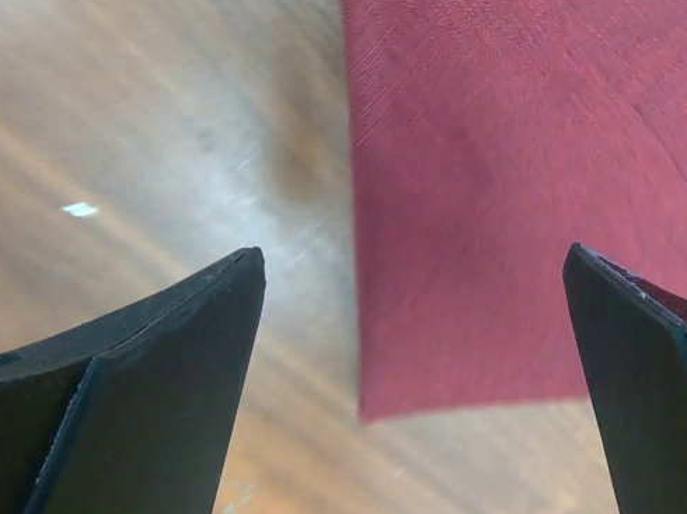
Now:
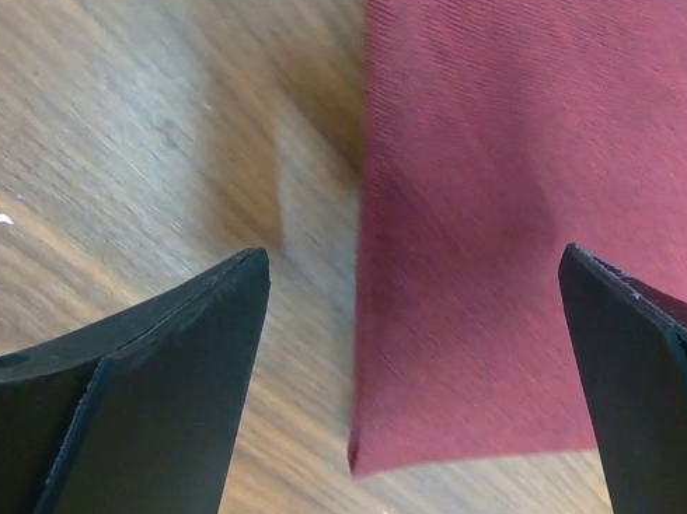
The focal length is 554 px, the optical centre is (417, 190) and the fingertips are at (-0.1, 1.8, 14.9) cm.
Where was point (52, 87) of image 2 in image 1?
[124, 112]
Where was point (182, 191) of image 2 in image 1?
[217, 185]
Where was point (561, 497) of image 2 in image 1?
[555, 460]
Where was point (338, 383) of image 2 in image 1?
[347, 347]
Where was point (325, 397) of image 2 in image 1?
[338, 360]
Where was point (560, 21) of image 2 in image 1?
[486, 32]
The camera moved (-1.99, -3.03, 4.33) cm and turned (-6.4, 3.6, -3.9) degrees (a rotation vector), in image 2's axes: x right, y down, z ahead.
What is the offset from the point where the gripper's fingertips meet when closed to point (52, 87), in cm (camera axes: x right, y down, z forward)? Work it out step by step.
Match in image 1: (124, 112)
Lens distortion: small
With the camera's turn undone = (124, 112) rotated by (6.4, -3.6, 3.9) degrees = (78, 21)
Shift in y = 21 - 87 = -66 px
Pixels from centre = 21 - 190 = -169 px
Depth = (focal length * move down - pixels from centre * move ahead) / shift = (554 * (-3.03) - (-169) * 4.33) / (-66) = (-1678.62 - (-731.77)) / (-66) = -946.85 / (-66) = 14.3 cm
Right of the camera = (x - centre x) * depth / focal length = (52 - 417) * 14.3 / 554 = -9.4 cm
Down from the camera = (y - centre y) * depth / focal length = (87 - 190) * 14.3 / 554 = -2.7 cm
From the fingertips = (right, down, depth) - fingertips = (-9.4, -2.7, 14.3) - (-0.1, 1.8, 14.9) = (-9.3, -4.5, -0.6) cm
Would closing now pinch that exact spot? no
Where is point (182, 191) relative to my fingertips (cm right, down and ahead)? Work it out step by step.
Match in image 1: (217, 185)
Lens distortion: small
With the camera's turn undone = (217, 185) rotated by (6.4, -3.6, 3.9) degrees = (178, 107)
Shift in y = 107 - 191 = -84 px
Pixels from centre = 107 - 190 = -83 px
Depth = (focal length * move down - pixels from centre * move ahead) / shift = (554 * (-3.03) - (-83) * 4.33) / (-84) = (-1678.62 - (-359.39)) / (-84) = -1319.23 / (-84) = 15.7 cm
Right of the camera = (x - centre x) * depth / focal length = (182 - 417) * 15.7 / 554 = -6.7 cm
Down from the camera = (y - centre y) * depth / focal length = (191 - 190) * 15.7 / 554 = 0.0 cm
From the fingertips = (right, down, depth) - fingertips = (-6.7, 0.0, 15.7) - (-0.1, 1.8, 14.9) = (-6.6, -1.8, 0.8) cm
Would closing now pinch that exact spot? no
